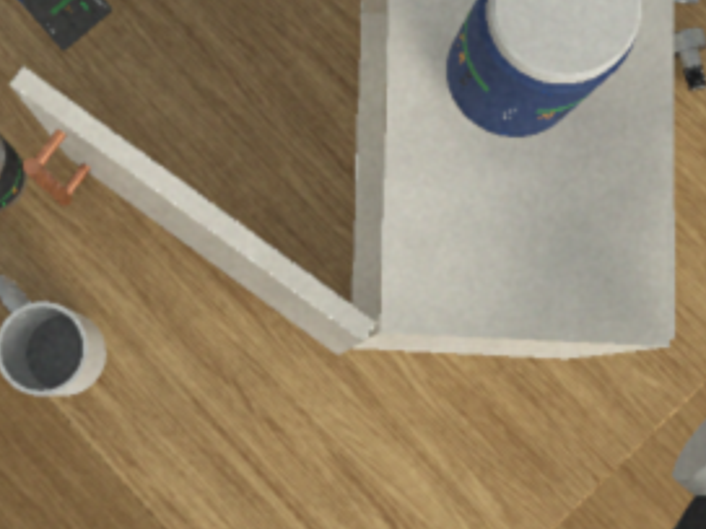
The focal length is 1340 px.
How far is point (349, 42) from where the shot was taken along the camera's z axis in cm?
107.9

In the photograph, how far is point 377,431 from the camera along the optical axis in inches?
41.39

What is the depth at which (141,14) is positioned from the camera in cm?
107.0

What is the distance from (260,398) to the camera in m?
1.047

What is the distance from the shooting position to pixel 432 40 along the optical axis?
0.814 meters

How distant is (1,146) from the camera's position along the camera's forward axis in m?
0.939

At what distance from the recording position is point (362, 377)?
41.51 inches
